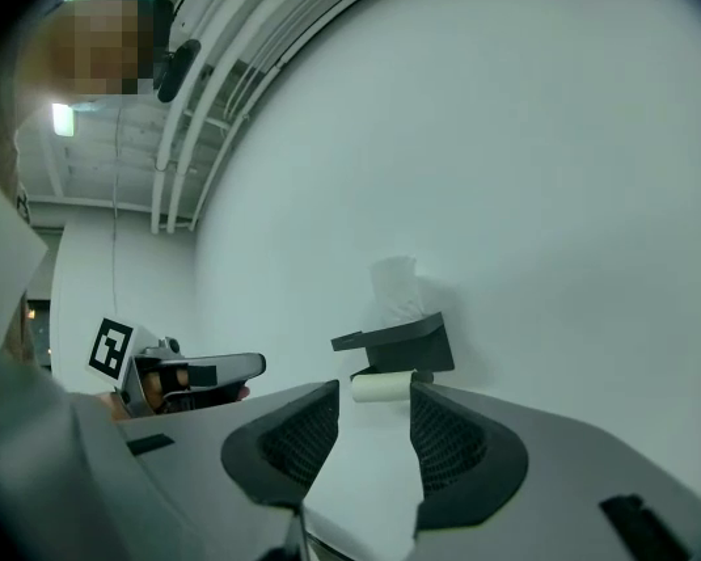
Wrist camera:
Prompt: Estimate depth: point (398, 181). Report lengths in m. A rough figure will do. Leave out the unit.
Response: 0.36

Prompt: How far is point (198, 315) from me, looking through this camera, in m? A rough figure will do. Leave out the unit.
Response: 1.62

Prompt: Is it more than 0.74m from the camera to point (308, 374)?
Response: No.

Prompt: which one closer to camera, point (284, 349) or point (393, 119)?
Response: point (393, 119)

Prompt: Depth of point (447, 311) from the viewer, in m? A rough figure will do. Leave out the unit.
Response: 0.29

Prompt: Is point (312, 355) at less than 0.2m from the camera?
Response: No.

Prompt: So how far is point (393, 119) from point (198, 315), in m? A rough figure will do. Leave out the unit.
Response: 2.07

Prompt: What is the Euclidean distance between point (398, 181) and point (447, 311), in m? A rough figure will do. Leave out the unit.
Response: 0.26

